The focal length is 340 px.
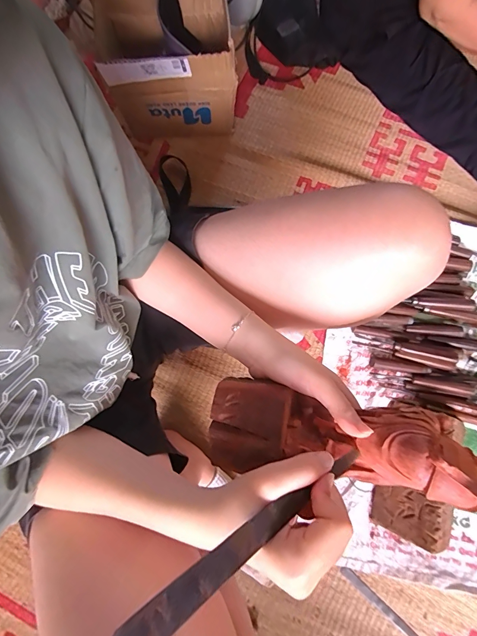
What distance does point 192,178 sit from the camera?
0.740m

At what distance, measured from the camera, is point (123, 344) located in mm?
371

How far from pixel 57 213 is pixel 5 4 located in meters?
0.115

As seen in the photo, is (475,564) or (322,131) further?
(322,131)

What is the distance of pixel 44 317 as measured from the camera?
0.952 ft

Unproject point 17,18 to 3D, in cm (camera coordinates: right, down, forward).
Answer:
(-11.6, -15.8, 16.8)

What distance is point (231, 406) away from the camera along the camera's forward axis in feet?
1.002

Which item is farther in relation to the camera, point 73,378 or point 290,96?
point 290,96

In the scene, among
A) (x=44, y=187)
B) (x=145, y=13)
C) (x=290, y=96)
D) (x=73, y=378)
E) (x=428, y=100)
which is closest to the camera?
(x=44, y=187)

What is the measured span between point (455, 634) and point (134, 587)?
2.013ft

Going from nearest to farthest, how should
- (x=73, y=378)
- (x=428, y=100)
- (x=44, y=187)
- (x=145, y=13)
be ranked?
(x=44, y=187)
(x=73, y=378)
(x=145, y=13)
(x=428, y=100)

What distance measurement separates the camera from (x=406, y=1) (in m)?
0.567

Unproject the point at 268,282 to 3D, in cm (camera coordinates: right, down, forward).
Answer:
(3.0, -3.8, 35.1)

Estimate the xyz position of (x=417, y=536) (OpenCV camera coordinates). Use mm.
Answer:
(280, 339, 567)

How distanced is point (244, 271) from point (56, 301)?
0.181 meters

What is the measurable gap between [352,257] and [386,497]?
1.617 feet

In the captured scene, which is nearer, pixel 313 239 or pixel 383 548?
pixel 313 239

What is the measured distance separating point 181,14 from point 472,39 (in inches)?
21.34

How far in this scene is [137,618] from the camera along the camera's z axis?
0.629ft

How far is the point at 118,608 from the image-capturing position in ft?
0.894

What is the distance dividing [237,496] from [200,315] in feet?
0.573

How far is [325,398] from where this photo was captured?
0.293 meters

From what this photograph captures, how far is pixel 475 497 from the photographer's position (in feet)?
0.827
